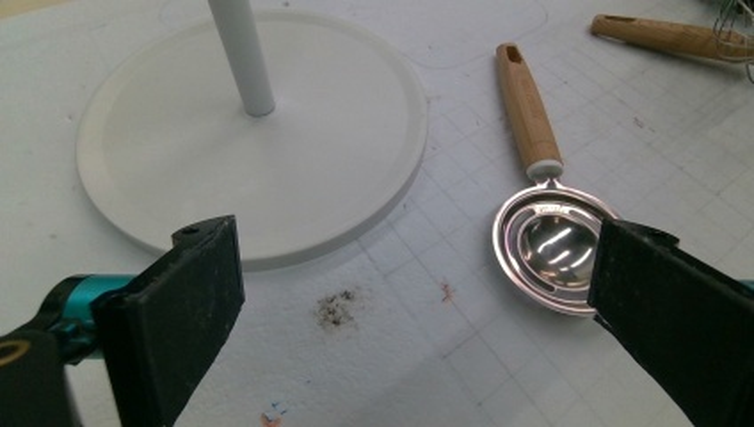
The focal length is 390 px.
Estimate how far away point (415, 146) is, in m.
0.230
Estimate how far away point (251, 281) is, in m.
0.193
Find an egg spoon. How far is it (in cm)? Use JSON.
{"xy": [550, 241], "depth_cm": 20.2}
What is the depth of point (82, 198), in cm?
21.5
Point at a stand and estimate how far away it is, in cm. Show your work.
Pixel: (258, 134)
Endpoints: (76, 163), (425, 117)
Apparent size = √((425 - 76)² + (163 - 117)²) = 352 px
Physical size ≈ 20.3 cm
Depth = focal length · physical size / apparent size = 390 · 20.3 / 352 = 22.5 cm
